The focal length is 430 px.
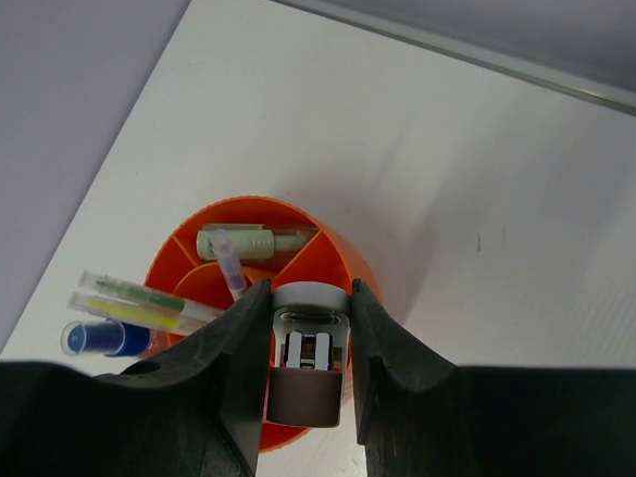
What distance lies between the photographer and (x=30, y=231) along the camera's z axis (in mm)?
417

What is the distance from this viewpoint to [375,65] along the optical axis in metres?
0.355

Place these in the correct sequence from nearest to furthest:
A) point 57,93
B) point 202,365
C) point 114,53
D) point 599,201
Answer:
point 202,365, point 599,201, point 57,93, point 114,53

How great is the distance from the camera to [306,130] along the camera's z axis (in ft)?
1.204

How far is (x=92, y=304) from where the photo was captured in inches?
8.01

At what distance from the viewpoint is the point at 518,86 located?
1.020ft

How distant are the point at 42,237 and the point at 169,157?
0.501 ft

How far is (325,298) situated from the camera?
12.3 centimetres

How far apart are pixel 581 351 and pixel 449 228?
4.56 inches

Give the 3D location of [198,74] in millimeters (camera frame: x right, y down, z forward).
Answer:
(-118, -162, 422)

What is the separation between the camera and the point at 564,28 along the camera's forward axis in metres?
0.305

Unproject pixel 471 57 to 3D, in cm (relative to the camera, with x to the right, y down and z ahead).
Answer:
(12.1, -14.4, 33.2)

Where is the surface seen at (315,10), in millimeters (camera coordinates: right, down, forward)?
(-2, -213, 396)

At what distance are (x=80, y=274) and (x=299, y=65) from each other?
294 mm

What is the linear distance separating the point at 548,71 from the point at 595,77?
33 millimetres

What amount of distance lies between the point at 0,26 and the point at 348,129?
0.903ft

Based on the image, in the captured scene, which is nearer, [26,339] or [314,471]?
[314,471]

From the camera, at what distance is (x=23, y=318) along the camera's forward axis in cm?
44.2

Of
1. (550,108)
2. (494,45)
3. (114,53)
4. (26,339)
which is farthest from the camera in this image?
(26,339)

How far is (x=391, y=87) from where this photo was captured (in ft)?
1.136

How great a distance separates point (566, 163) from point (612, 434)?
308 millimetres

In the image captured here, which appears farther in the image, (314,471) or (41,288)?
(41,288)
